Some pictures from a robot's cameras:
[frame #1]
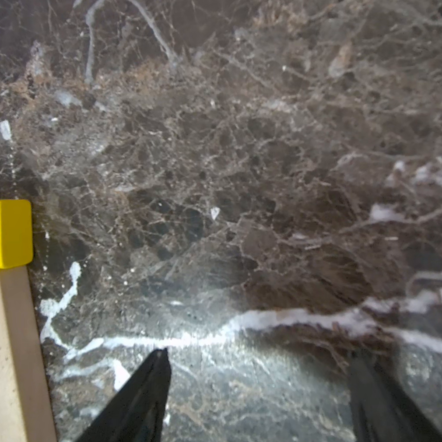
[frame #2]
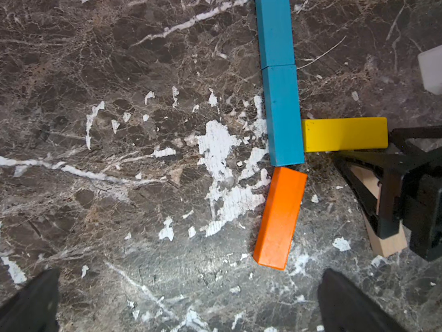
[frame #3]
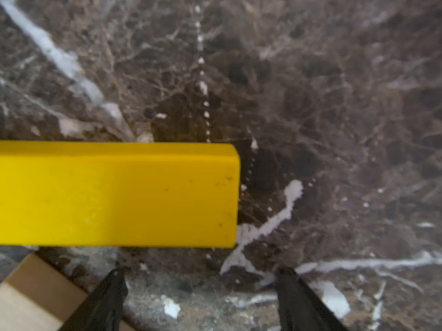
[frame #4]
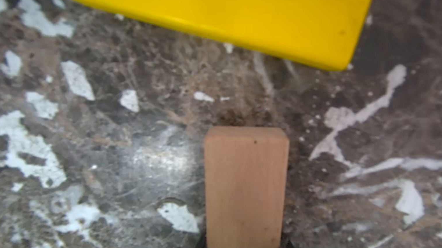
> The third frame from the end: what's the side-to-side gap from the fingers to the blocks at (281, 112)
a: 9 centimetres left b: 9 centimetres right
b
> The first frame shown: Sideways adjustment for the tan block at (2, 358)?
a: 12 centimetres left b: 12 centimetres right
a
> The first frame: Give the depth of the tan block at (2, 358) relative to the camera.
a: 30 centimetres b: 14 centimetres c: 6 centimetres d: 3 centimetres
b
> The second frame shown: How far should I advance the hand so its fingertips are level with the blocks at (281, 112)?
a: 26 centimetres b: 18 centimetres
b
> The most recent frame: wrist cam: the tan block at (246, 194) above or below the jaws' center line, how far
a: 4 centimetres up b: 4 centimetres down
a
